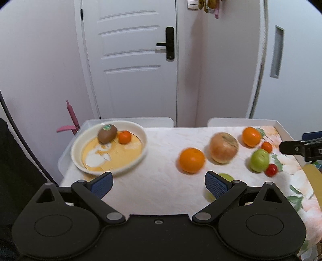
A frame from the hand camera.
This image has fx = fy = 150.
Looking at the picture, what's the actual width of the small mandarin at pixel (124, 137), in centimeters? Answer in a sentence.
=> The small mandarin at pixel (124, 137) has a width of 4 cm.
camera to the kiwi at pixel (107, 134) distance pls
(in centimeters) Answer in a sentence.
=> From the lens, the kiwi at pixel (107, 134) is about 39 cm away.
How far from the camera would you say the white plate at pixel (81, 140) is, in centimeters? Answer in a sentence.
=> Seen from the camera, the white plate at pixel (81, 140) lies at a depth of 38 cm.
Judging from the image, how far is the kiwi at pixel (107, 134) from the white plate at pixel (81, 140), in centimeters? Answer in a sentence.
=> distance from the kiwi at pixel (107, 134) to the white plate at pixel (81, 140) is roughly 8 cm
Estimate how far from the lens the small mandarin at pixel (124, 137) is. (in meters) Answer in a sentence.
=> Looking through the camera, the small mandarin at pixel (124, 137) is about 0.38 m away.
